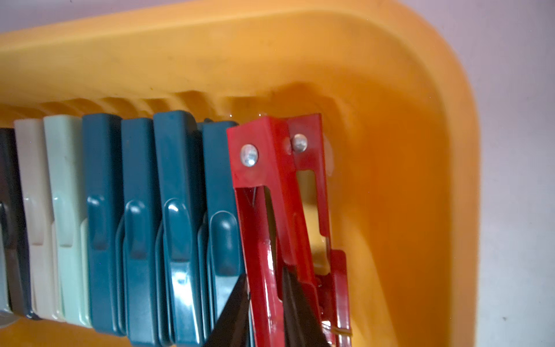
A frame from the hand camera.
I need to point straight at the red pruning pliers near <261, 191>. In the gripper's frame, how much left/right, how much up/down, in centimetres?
Move the gripper 0.6 centimetres left and 3.5 centimetres up.
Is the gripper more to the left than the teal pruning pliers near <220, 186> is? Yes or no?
No.
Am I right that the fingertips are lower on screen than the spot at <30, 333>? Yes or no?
No.
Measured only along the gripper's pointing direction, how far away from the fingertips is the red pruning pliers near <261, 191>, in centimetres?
2.3 centimetres ahead.
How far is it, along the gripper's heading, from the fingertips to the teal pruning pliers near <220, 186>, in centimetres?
Around 3.3 centimetres forward.
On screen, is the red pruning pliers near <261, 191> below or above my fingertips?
In the shot, the red pruning pliers near <261, 191> is above the fingertips.
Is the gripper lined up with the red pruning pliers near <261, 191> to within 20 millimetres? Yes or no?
No.
